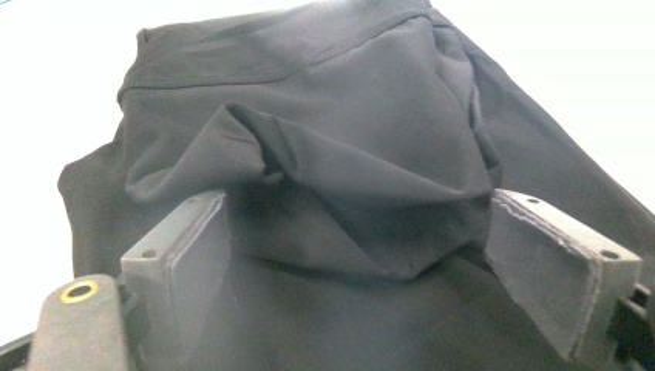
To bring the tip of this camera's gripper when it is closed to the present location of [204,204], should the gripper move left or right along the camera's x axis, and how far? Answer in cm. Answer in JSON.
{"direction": "left", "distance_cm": 4.0}

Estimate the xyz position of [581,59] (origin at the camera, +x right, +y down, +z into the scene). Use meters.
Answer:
(0.142, -0.070, 0.185)

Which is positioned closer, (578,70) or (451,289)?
(451,289)

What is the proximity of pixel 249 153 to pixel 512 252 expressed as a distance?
0.074 metres

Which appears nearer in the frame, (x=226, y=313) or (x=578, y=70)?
(x=226, y=313)

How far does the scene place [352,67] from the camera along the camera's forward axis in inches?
5.20

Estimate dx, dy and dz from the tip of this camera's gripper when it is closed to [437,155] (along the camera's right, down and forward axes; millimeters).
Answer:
(31, -17, 10)

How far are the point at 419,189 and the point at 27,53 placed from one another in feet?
0.982

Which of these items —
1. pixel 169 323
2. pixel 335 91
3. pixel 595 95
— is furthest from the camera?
pixel 595 95

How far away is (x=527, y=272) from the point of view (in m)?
0.078

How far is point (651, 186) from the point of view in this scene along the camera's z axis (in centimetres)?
13.7

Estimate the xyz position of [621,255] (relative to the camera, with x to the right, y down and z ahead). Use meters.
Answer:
(0.053, 0.013, 0.060)

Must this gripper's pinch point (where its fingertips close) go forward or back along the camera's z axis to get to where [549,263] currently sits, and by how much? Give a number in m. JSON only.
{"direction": "back", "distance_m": 0.042}

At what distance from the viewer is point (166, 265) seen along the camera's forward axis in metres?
0.062

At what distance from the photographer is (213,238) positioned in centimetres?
8.2

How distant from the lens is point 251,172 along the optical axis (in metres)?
0.095

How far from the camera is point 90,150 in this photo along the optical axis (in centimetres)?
18.1

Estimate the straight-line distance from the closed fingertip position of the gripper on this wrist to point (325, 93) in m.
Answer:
0.044

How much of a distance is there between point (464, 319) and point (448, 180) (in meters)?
0.046

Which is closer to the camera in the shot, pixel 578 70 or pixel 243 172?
pixel 243 172

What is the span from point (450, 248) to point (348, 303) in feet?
0.127

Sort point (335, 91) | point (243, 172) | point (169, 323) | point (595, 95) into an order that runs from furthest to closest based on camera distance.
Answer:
point (595, 95), point (335, 91), point (243, 172), point (169, 323)

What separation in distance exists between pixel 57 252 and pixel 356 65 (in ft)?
0.478

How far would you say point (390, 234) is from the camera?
0.369ft

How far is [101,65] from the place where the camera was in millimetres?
226

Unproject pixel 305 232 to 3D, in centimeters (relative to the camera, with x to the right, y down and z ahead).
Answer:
(-0.7, 1.5, 10.9)

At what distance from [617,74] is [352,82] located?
151mm
